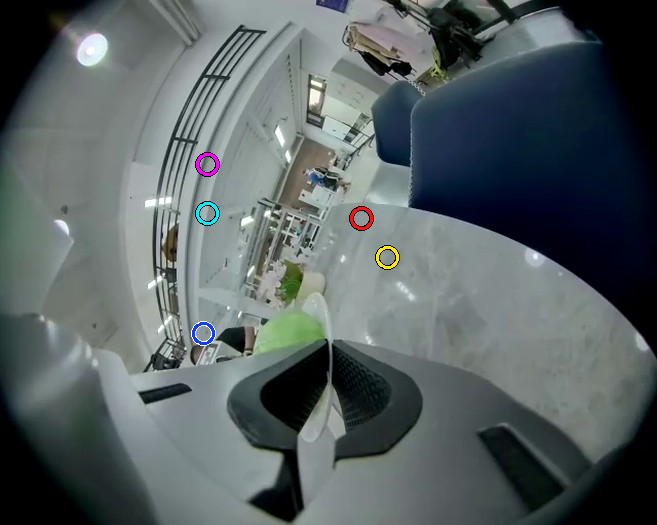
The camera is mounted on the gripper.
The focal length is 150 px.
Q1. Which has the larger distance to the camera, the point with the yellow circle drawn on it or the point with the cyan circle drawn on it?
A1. It would be the point with the cyan circle drawn on it.

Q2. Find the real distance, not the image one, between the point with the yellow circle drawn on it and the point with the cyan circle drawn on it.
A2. roughly 302 centimetres

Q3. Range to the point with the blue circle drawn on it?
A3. 340 centimetres.

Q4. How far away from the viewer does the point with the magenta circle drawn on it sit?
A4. About 180 centimetres from the camera.

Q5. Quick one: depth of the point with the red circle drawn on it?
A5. Maybe 40 centimetres.

